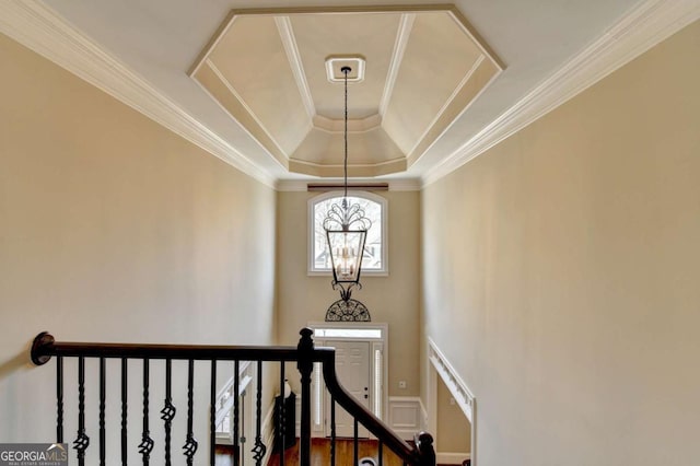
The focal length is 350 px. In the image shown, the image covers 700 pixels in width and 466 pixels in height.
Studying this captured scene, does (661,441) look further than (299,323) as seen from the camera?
No

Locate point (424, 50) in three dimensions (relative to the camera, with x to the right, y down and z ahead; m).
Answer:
(0.62, -1.51, 2.88)

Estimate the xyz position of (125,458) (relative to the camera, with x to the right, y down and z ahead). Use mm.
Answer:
(-996, 1001, 1533)

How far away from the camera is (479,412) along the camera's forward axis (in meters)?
3.45

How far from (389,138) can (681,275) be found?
166 inches

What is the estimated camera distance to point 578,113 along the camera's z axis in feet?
6.45

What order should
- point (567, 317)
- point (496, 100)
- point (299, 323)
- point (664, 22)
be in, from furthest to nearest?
point (299, 323) > point (496, 100) > point (567, 317) > point (664, 22)

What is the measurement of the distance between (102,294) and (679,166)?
285 centimetres

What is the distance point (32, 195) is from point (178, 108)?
4.46ft

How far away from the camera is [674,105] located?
1362 mm

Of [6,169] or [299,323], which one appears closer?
[6,169]

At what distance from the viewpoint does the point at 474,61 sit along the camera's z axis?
2.40m

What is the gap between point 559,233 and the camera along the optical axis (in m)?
2.14

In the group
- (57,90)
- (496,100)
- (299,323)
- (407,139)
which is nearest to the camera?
(57,90)

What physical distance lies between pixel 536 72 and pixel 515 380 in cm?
221

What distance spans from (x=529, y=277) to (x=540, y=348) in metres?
0.49

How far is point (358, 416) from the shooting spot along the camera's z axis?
1.48 m

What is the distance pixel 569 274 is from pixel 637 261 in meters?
0.52

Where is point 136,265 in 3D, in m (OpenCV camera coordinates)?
(-1.42, 0.21, 2.30)

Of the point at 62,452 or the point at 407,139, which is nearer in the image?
the point at 62,452

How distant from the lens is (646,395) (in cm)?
148

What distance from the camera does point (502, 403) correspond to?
293cm

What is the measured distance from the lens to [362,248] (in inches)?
135
